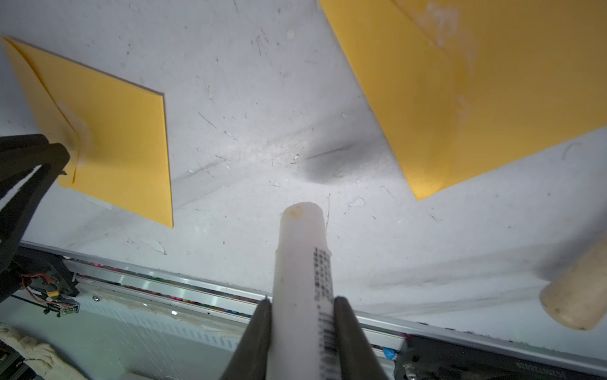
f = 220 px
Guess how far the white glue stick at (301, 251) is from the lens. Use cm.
8.9 cm.

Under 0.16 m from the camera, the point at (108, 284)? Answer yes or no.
No.

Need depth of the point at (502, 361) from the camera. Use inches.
7.7 in.

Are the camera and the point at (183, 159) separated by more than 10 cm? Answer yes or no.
Yes.

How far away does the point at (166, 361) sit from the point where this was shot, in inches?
15.2 in.

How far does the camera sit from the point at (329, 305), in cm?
7.9 cm.

